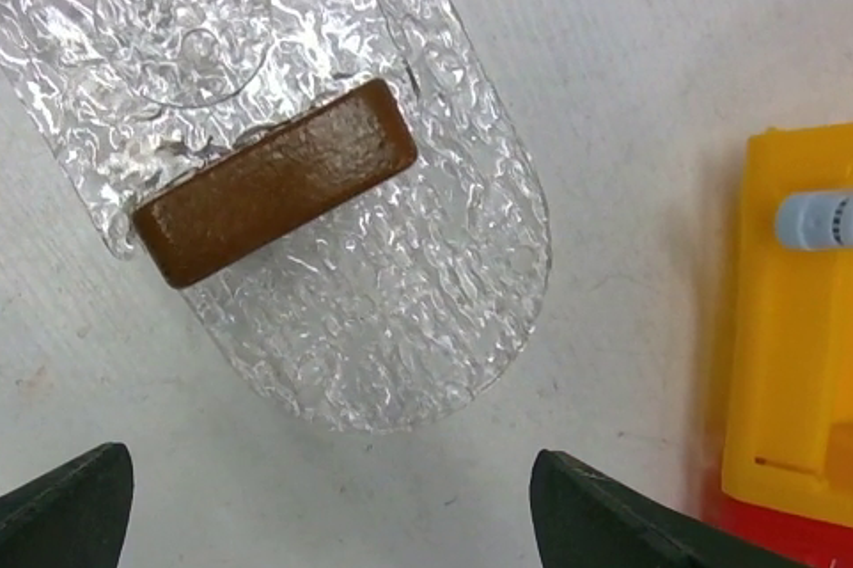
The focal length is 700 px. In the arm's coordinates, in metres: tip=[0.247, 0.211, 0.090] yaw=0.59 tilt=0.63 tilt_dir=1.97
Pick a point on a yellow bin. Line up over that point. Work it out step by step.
Yellow bin: pixel (807, 398)
Spot straight below the gripper: (296, 367)
Gap right in the image: about 0.156 m
Gap up in the image: about -0.004 m
Image right, in the arm's axes = (cos(yaw), sin(yaw)) = (cos(0.59), sin(0.59)) = (0.831, 0.556)
Image up, in the arm's axes = (-sin(yaw), cos(yaw)) = (-0.556, 0.831)
Move = gap right * image right + gap up * image up = 0.156 * (0.831, 0.556) + (-0.004) * (-0.556, 0.831) = (0.132, 0.083) m
Target = tip + move = (0.247, 0.211) + (0.132, 0.083) = (0.379, 0.294) m
Length of the move = sqrt(0.132^2 + 0.083^2) = 0.156 m
Lined up before the move (within 0.02 m)? 0.156 >= 0.02, so no
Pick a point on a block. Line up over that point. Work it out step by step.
Block: pixel (275, 185)
Spot straight below the gripper: (296, 367)
Gap right in the image: about -0.009 m
Gap up in the image: about 0.058 m
Image right, in the arm's axes = (cos(yaw), sin(yaw)) = (cos(0.59), sin(0.59)) = (0.831, 0.556)
Image up, in the arm's axes = (-sin(yaw), cos(yaw)) = (-0.556, 0.831)
Move = gap right * image right + gap up * image up = -0.009 * (0.831, 0.556) + 0.058 * (-0.556, 0.831) = (-0.040, 0.043) m
Target = tip + move = (0.247, 0.211) + (-0.040, 0.043) = (0.207, 0.254) m
Length of the move = sqrt((-0.040)^2 + 0.043^2) = 0.059 m
Lined up before the move (within 0.02 m)? 0.059 >= 0.02, so no
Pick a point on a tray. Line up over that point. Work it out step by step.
Tray: pixel (435, 309)
Spot straight below the gripper: (296, 367)
Gap right in the image: about 0.047 m
Gap up in the image: about 0.019 m
Image right, in the arm's axes = (cos(yaw), sin(yaw)) = (cos(0.59), sin(0.59)) = (0.831, 0.556)
Image up, in the arm's axes = (-sin(yaw), cos(yaw)) = (-0.556, 0.831)
Move = gap right * image right + gap up * image up = 0.047 * (0.831, 0.556) + 0.019 * (-0.556, 0.831) = (0.028, 0.042) m
Target = tip + move = (0.247, 0.211) + (0.028, 0.042) = (0.275, 0.253) m
Length of the move = sqrt(0.028^2 + 0.042^2) = 0.050 m
Lined up before the move (within 0.02 m)? 0.050 >= 0.02, so no
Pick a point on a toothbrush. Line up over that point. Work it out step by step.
Toothbrush: pixel (843, 220)
Spot straight below the gripper: (296, 367)
Gap right in the image: about 0.134 m
Gap up in the image: about 0.050 m
Image right, in the arm's axes = (cos(yaw), sin(yaw)) = (cos(0.59), sin(0.59)) = (0.831, 0.556)
Image up, in the arm's axes = (-sin(yaw), cos(yaw)) = (-0.556, 0.831)
Move = gap right * image right + gap up * image up = 0.134 * (0.831, 0.556) + 0.050 * (-0.556, 0.831) = (0.084, 0.116) m
Target = tip + move = (0.247, 0.211) + (0.084, 0.116) = (0.331, 0.327) m
Length of the move = sqrt(0.084^2 + 0.116^2) = 0.143 m
Lined up before the move (within 0.02 m)? 0.143 >= 0.02, so no
